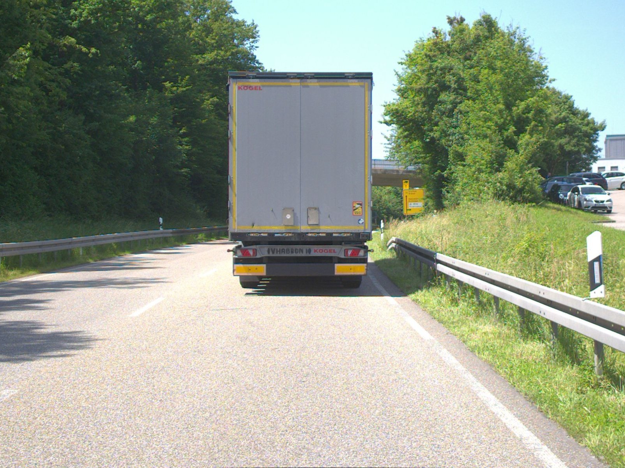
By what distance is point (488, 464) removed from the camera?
320 inches

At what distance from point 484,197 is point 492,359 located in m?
53.4

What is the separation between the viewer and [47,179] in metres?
54.2

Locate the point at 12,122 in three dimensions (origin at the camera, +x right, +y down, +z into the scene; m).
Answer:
(-11.19, -4.15, 49.91)

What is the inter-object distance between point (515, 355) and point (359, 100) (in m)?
10.0

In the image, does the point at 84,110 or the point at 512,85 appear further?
the point at 512,85

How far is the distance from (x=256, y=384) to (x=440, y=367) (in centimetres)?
211

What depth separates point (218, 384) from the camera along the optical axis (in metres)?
11.7

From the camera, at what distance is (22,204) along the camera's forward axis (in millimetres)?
51205

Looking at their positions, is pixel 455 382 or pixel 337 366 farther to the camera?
pixel 337 366

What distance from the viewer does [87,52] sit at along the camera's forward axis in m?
63.4

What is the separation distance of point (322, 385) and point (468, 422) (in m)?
2.27

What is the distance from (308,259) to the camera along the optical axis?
84.7ft

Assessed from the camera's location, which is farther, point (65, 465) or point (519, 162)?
point (519, 162)

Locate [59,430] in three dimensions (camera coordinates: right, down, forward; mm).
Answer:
(-1736, 1339, 9176)

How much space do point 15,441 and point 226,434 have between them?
142cm

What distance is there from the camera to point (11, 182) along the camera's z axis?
50.7 metres

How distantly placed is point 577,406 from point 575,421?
421 millimetres

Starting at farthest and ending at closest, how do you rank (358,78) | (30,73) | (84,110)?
(84,110), (30,73), (358,78)

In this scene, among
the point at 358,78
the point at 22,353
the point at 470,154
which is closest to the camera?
the point at 22,353

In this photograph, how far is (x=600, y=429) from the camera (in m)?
9.22

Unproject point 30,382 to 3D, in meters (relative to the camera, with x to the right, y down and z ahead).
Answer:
(-2.47, 1.30, 11.72)

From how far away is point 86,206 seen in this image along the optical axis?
61856mm
